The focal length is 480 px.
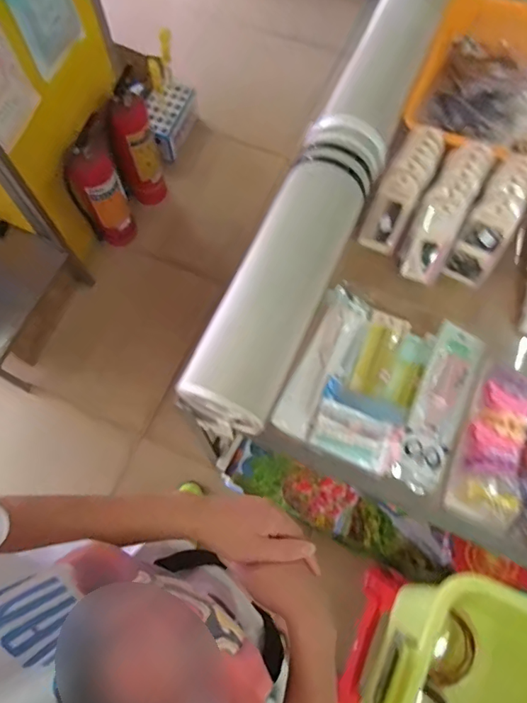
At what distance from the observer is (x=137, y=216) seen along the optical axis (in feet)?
6.617

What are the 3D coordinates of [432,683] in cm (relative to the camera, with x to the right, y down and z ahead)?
(33.3, 65.8, 94.4)

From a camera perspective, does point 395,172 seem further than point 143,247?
No

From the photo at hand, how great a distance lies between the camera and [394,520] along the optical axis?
133.4 cm

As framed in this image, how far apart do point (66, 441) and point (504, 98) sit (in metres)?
1.647

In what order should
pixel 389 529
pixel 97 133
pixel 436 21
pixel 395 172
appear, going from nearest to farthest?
1. pixel 395 172
2. pixel 436 21
3. pixel 389 529
4. pixel 97 133

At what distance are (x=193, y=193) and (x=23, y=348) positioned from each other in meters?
0.968

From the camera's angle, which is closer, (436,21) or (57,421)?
(436,21)

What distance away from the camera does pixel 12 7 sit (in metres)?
1.163

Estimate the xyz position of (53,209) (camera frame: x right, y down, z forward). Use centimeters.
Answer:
(-81.9, -55.2, 184.4)

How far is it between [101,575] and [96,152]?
1558 millimetres

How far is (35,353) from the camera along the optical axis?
1.804 metres

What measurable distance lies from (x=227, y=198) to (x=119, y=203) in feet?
1.606

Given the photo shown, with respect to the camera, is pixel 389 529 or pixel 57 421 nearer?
pixel 389 529

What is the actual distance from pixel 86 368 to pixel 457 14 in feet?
5.500

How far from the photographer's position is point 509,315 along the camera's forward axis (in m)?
0.899

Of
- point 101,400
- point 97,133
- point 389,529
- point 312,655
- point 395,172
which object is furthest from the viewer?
point 101,400

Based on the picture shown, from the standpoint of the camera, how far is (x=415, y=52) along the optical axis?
111.4 centimetres

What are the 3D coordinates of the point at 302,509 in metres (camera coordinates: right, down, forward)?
(0.110, 0.447, 1.348)

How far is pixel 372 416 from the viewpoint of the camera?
2.655ft

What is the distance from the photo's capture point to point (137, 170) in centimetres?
181.5

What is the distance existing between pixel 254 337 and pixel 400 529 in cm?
87.1

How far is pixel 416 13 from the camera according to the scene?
1.063 metres
